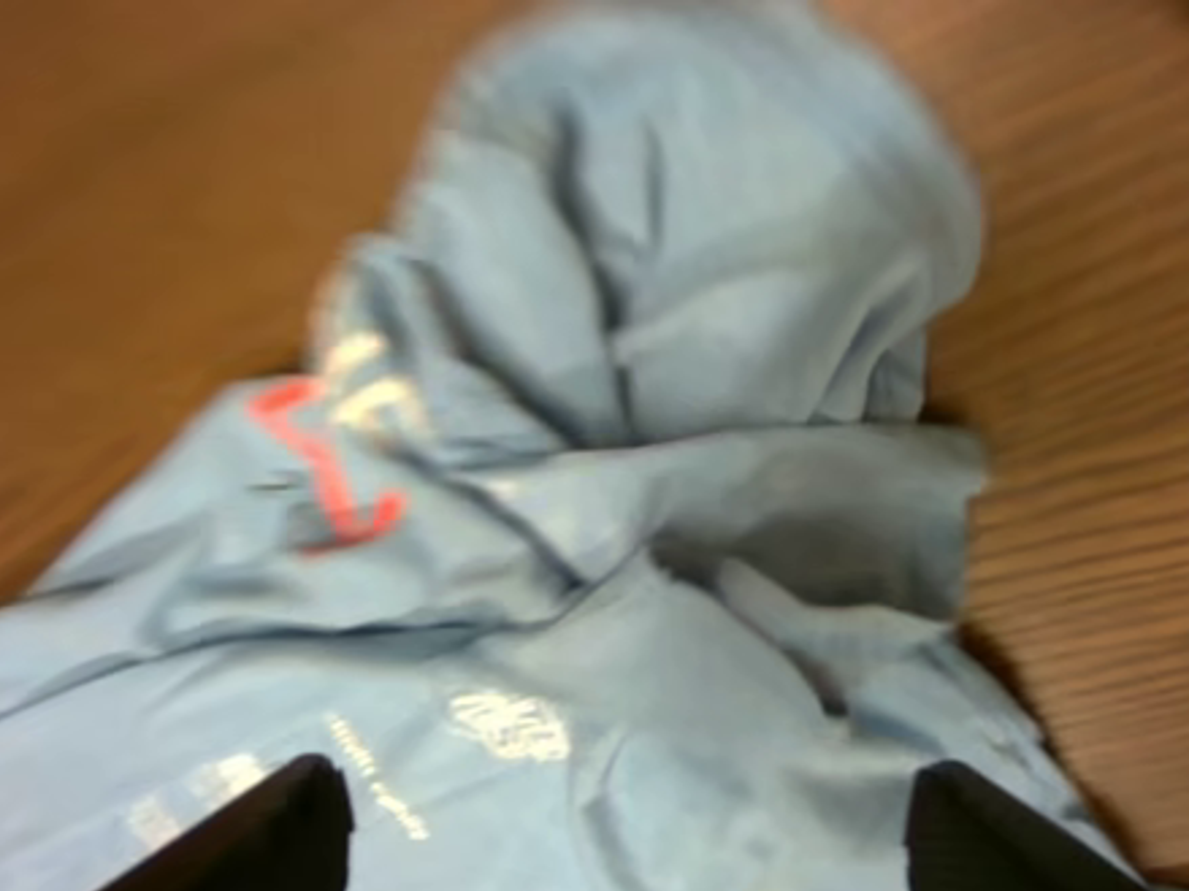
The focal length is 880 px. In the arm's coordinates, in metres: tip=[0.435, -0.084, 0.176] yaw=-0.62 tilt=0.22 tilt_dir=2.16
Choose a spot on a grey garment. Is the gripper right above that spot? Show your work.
Grey garment: pixel (618, 667)
Spot straight below the gripper: (757, 383)
Error right in the picture ≈ -0.042 m
Error up in the picture ≈ -0.103 m
Picture right, in the arm's axes = (cos(yaw), sin(yaw)) = (cos(-0.62), sin(-0.62)) = (0.814, -0.581)
Picture up, in the arm's axes = (-sin(yaw), cos(yaw)) = (0.581, 0.814)
Move = error right × picture right + error up × picture up = -0.042 × (0.814, -0.581) + (-0.103) × (0.581, 0.814) = (-0.094, -0.059) m
Goal = tip + move = (0.435, -0.084) + (-0.094, -0.059) = (0.341, -0.143) m
Length of the move = √((-0.094)² + (-0.059)²) = 0.111 m
Lined up (within 0.02 m)? 0.111 ≥ 0.02, so no
